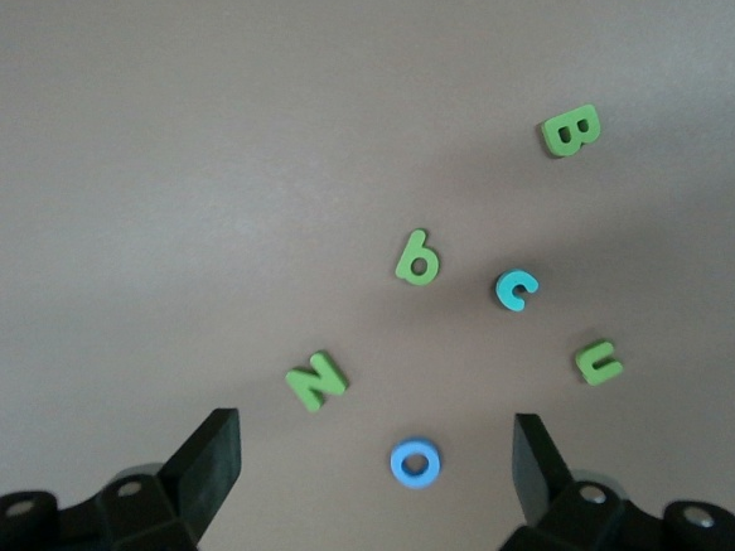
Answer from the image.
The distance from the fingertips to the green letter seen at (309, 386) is 168 mm.
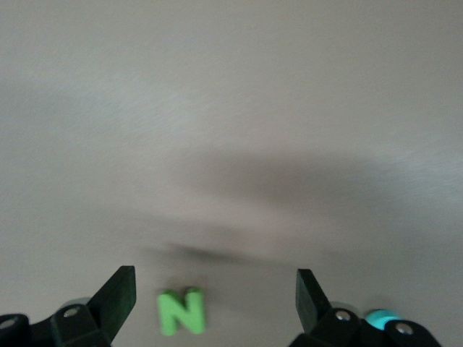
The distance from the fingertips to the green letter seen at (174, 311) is 61 mm.
